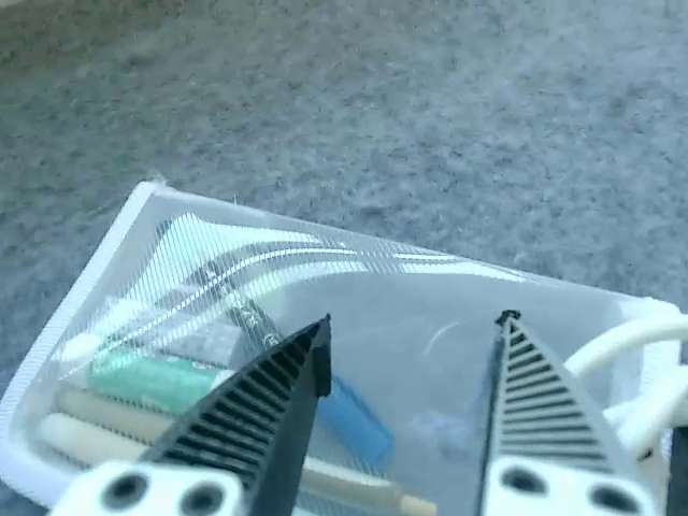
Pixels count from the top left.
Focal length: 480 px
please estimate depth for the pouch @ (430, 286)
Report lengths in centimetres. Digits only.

20.5

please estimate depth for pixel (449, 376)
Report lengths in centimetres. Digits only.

18.5

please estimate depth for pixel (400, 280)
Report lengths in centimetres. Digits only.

20.8

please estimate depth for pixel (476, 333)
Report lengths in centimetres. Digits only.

19.2

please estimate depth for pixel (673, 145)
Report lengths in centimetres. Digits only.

24.2

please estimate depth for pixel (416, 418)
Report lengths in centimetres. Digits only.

17.7

